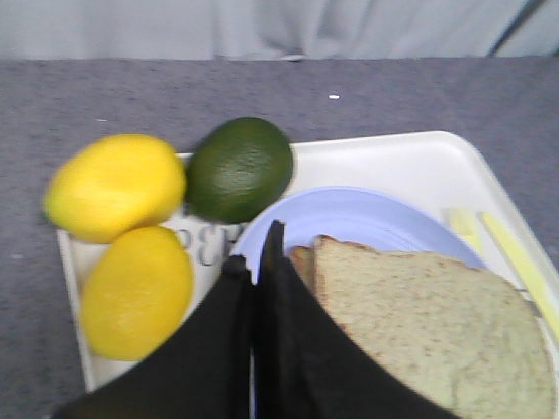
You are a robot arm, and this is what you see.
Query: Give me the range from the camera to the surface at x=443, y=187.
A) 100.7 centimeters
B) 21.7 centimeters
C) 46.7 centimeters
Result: C) 46.7 centimeters
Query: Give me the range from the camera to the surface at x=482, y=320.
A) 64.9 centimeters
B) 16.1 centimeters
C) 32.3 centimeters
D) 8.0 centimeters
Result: C) 32.3 centimeters
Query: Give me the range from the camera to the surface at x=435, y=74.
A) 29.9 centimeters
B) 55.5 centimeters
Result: B) 55.5 centimeters
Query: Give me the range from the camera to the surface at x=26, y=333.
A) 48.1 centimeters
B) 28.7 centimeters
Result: B) 28.7 centimeters
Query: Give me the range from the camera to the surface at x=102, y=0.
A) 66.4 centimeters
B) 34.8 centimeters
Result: B) 34.8 centimeters
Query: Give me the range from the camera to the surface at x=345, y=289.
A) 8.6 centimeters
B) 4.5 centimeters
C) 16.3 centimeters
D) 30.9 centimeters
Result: D) 30.9 centimeters
